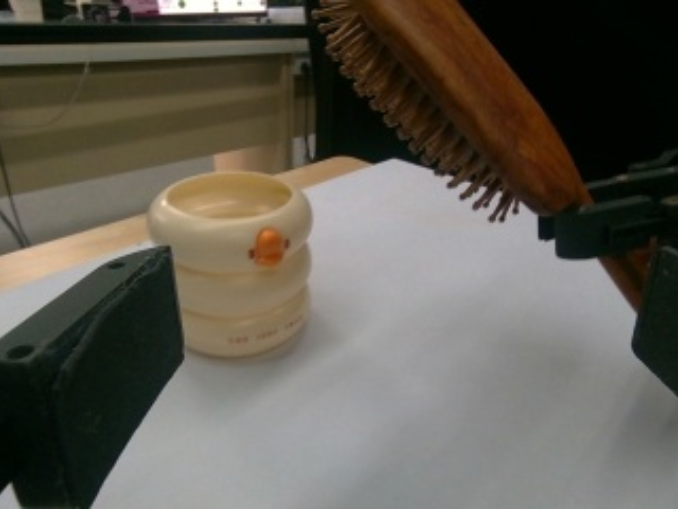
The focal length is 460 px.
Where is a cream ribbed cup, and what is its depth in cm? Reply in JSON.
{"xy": [229, 261], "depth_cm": 26.0}
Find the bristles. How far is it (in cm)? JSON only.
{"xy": [407, 96], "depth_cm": 17.9}
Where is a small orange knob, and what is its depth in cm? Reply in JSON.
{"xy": [270, 247], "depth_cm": 26.0}
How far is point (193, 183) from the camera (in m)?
0.307
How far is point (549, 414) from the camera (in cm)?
27.5
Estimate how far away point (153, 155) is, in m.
1.594
